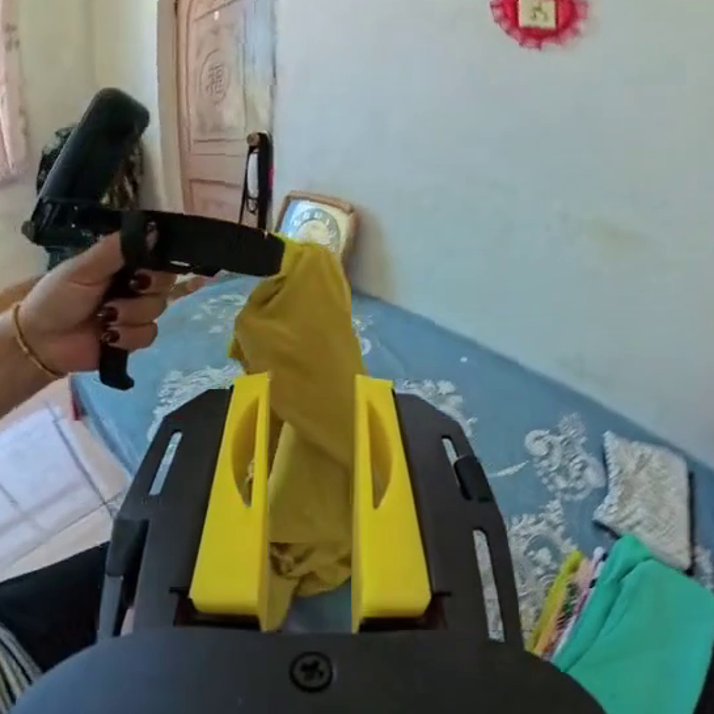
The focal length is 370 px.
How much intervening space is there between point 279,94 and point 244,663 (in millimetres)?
2073

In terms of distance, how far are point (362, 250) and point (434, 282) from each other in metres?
0.359

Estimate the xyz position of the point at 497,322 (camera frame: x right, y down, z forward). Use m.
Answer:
(0.488, -0.122, 1.239)

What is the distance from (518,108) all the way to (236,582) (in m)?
1.392

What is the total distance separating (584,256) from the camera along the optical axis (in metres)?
0.996

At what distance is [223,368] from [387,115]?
113.8 centimetres

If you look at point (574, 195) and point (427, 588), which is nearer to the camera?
point (427, 588)

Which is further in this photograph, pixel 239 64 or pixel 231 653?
pixel 239 64

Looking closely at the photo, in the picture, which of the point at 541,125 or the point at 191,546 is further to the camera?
the point at 541,125

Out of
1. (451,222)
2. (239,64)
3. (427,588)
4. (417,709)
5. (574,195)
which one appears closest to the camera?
(417,709)

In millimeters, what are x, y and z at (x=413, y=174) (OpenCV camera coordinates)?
(221, -680, 1294)

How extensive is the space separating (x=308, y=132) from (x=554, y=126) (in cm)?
106.4

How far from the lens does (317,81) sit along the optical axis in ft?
4.630

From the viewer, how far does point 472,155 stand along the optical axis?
114.1 cm

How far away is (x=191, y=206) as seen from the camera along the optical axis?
7.773 feet

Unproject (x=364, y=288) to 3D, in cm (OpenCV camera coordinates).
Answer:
(3.6, -29.5, 158.7)

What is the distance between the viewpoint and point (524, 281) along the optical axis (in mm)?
1137

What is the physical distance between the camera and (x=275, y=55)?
1.494m

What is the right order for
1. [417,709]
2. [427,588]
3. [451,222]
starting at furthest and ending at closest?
[451,222] → [427,588] → [417,709]

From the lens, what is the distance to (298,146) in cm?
159.7

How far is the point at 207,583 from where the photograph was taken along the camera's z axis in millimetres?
55

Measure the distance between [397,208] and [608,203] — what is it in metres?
0.757

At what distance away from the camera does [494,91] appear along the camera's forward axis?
1.028 metres
